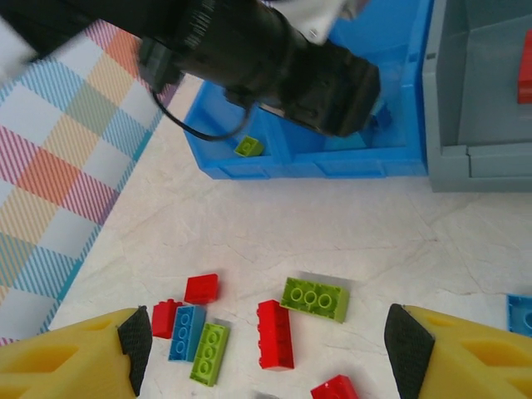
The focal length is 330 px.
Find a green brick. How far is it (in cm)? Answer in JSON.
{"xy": [248, 146], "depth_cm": 49.4}
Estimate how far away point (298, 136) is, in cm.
38.6
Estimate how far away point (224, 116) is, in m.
0.50
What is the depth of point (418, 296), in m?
0.29
